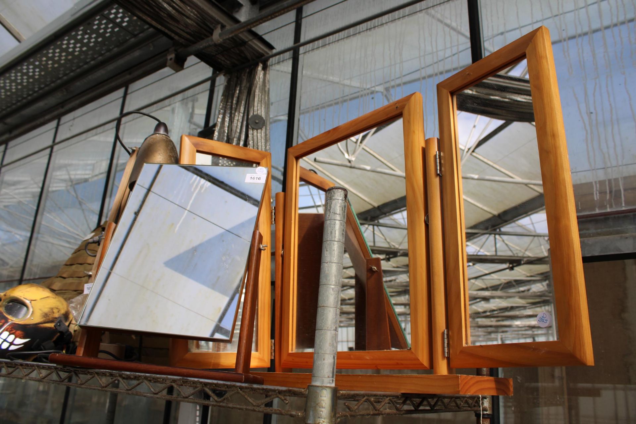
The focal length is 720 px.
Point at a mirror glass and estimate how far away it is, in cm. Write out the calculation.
Pixel: (505, 212)
Edge pixels: (495, 74), (514, 341)
Size in the image = sqrt((514 - 495)**2 + (341 - 74)**2) = 268 px
Real size ~ 42.4 cm
Distance from the camera = focal length * real size / size in the image = 720 * 42.4 / 268 = 113.9 cm
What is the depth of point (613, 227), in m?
1.23
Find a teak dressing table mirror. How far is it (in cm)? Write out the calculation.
Pixel: (458, 220)
Edge pixels: (410, 390), (537, 29)
Size in the image = sqrt((537 - 410)**2 + (390 - 29)**2) = 383 px
Real size ~ 59.4 cm
Distance from the camera = focal length * real size / size in the image = 720 * 59.4 / 383 = 111.7 cm
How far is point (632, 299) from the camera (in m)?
1.19
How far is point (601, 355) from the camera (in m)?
1.18
